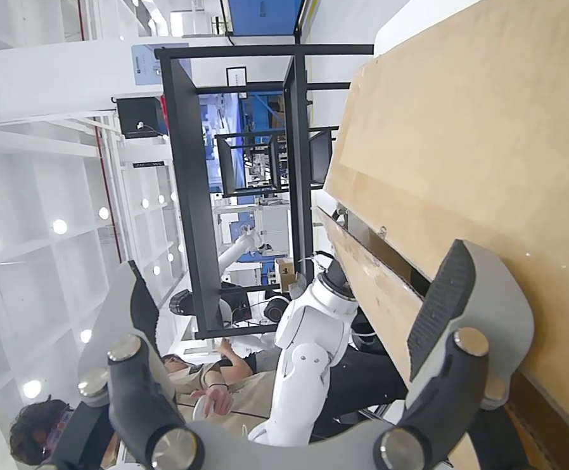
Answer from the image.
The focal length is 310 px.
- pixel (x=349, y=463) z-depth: 0.060 meters
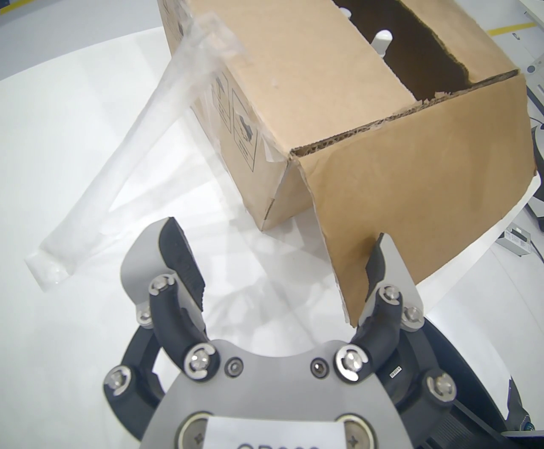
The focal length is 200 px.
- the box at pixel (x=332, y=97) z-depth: 0.122 meters
